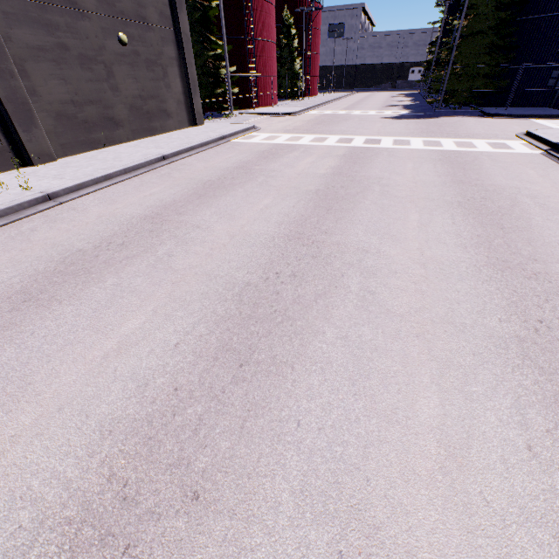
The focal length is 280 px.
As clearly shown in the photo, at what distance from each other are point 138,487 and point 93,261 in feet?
14.2

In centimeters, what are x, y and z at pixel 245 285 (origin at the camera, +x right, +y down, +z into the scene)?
(-55, 9, 457)

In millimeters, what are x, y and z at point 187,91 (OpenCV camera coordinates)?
(-5883, -12017, 17844)

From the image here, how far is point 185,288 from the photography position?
178 inches

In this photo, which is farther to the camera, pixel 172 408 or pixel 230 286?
pixel 230 286

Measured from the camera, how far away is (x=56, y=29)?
1069 centimetres

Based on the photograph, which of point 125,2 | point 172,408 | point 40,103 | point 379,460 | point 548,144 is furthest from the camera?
point 125,2

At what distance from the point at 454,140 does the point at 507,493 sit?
648 inches

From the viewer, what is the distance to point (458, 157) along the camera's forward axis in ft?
36.7

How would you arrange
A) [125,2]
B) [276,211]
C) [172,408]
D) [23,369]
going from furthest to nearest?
[125,2], [276,211], [23,369], [172,408]

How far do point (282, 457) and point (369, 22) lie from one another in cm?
10777

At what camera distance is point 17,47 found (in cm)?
973

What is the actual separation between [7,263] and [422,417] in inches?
286

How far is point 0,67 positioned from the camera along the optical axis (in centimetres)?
923

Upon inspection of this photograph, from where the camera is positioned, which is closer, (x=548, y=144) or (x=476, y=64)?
(x=548, y=144)

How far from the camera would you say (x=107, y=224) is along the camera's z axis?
6676 mm

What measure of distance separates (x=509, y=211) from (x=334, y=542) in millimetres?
7805

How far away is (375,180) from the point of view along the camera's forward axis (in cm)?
902

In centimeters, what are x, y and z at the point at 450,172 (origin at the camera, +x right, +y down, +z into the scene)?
(582, -365, 953)

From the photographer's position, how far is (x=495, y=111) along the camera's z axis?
22.0m

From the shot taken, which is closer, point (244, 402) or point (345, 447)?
point (345, 447)

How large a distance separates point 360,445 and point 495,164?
11941 millimetres

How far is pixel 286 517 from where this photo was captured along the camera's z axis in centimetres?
213
